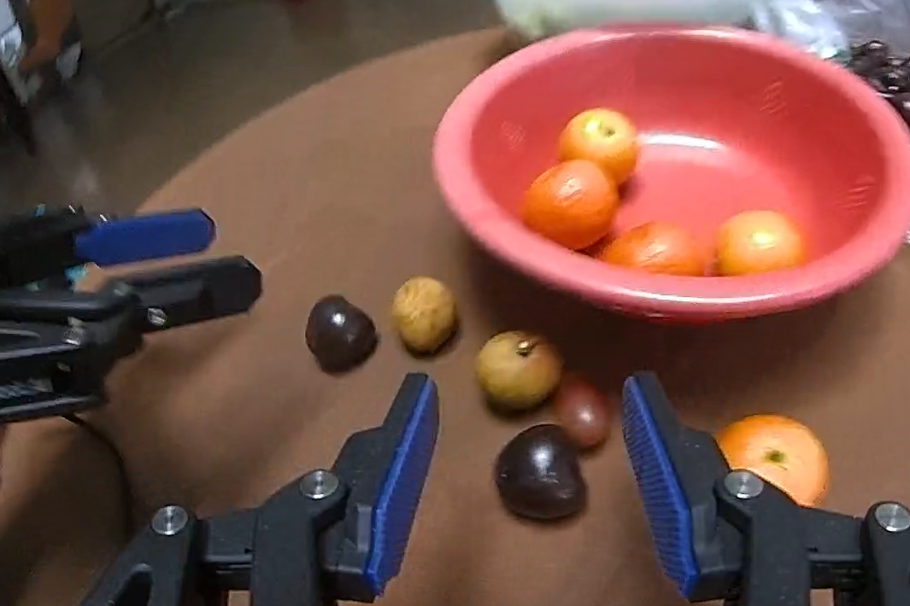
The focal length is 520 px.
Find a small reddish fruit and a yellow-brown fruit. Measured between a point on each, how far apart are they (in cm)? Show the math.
Small reddish fruit: at (583, 413), depth ≈ 15.8 cm
Yellow-brown fruit: at (519, 370), depth ≈ 16.3 cm
Gap in the image plane ≈ 2.4 cm
Depth gap = 16.3 - 15.8 = 0.5 cm
Distance = √(gap in the image plane² + depth gap²) = √(2.4² + 0.5²) = 2.5 cm
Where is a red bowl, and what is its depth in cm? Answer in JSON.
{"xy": [766, 106], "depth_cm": 24.2}
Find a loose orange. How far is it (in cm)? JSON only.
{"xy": [775, 456], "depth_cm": 12.4}
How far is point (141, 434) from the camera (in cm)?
18.2
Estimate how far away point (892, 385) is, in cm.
15.8
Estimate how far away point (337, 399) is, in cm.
18.9
